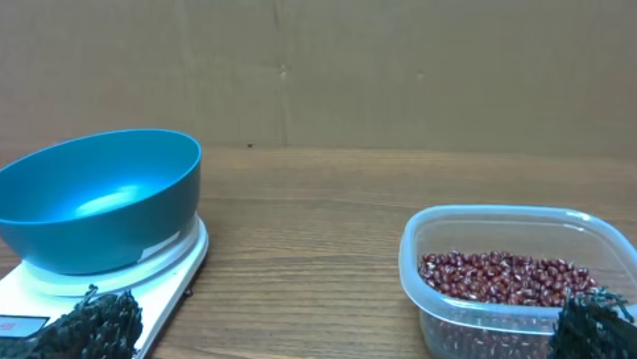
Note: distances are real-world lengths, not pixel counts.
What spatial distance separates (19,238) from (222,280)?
154 mm

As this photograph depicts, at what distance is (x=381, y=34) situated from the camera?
0.552 meters

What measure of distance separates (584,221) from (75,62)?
691 mm

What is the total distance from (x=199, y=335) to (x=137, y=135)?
0.697 feet

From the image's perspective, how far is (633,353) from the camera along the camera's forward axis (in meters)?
0.069

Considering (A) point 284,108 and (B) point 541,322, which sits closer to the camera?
(B) point 541,322

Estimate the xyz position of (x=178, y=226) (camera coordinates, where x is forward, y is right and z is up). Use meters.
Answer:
(0.366, -0.115, -0.038)

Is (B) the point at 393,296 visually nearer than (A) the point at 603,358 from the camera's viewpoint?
No

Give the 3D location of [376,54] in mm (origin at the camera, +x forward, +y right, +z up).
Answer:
(565, 78, 168)

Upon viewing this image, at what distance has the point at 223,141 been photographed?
0.671 m

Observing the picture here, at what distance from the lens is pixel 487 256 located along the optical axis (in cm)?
33.3

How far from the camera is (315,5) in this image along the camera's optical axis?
552 mm

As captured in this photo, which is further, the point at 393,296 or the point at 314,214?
the point at 314,214

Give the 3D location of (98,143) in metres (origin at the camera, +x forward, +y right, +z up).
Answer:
(0.436, -0.216, 0.036)

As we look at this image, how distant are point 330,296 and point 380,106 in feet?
1.038

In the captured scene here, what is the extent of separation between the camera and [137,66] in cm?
64.0

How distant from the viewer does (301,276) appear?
15.38 inches

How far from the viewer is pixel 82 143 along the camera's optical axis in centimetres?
43.0

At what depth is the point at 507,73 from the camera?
542mm

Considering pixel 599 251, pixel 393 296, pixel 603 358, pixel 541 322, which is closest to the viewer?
pixel 603 358

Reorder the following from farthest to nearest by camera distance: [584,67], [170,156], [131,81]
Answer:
[131,81], [584,67], [170,156]

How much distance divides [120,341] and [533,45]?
57.1 centimetres

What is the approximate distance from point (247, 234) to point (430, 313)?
0.801 feet
